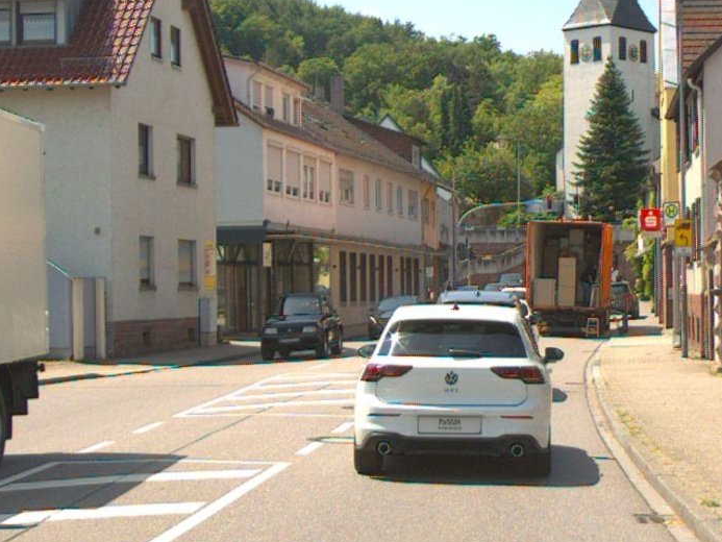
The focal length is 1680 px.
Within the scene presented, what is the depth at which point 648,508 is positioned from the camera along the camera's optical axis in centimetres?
1241

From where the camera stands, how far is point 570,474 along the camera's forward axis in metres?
14.8

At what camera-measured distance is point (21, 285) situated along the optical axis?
15.9 meters

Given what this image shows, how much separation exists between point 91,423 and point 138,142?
2519 cm

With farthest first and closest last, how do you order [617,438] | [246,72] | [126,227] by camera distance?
[246,72]
[126,227]
[617,438]

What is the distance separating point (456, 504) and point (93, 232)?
1294 inches

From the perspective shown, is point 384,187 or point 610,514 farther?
point 384,187

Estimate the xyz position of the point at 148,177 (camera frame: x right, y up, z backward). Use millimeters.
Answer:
(-5790, 2437, -46839)

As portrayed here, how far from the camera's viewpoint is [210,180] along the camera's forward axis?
52.6 metres

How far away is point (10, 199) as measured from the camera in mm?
15639

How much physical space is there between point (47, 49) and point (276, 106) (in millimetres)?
18754

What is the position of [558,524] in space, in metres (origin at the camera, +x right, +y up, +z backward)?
(1.36, -1.67, -11.50)

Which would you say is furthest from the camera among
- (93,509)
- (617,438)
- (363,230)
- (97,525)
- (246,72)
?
(363,230)

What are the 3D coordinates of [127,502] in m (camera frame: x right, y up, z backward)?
(-1.70, -1.62, -12.48)

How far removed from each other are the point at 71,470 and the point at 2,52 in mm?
31845

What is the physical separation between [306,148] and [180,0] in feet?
46.2

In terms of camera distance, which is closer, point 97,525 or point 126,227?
point 97,525

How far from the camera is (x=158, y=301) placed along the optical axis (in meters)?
47.6

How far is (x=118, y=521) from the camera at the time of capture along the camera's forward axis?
11.5 m

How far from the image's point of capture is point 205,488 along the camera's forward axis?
44.1 ft

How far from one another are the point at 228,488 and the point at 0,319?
294 centimetres

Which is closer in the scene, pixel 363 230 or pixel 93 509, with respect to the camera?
pixel 93 509

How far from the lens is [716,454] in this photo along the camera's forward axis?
15590mm
